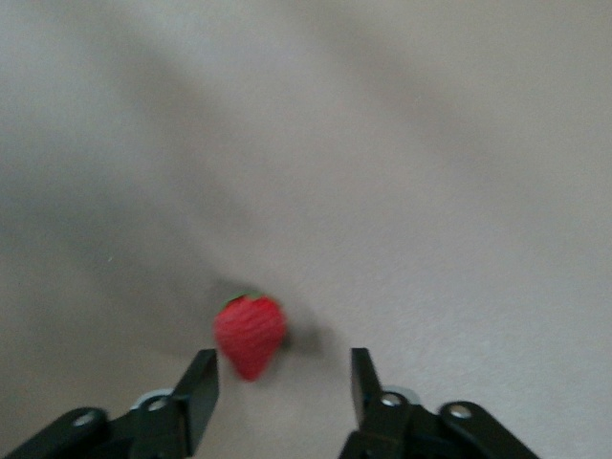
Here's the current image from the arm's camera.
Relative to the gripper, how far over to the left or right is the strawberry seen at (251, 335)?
Left 0.6 inches.
